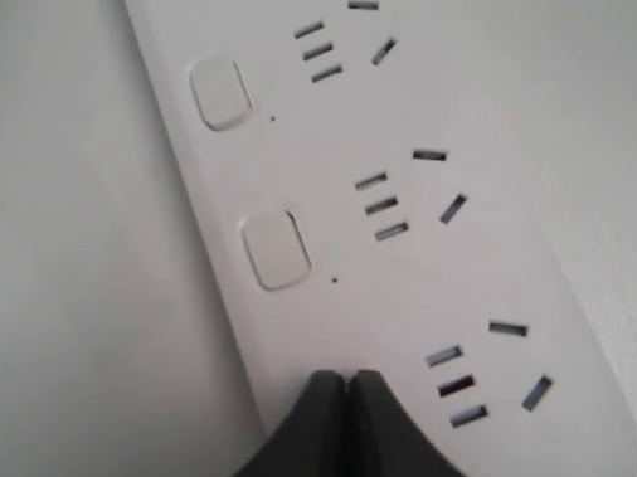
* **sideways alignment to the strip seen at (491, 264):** 3.1 centimeters to the right
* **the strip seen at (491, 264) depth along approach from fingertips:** 2.4 centimeters
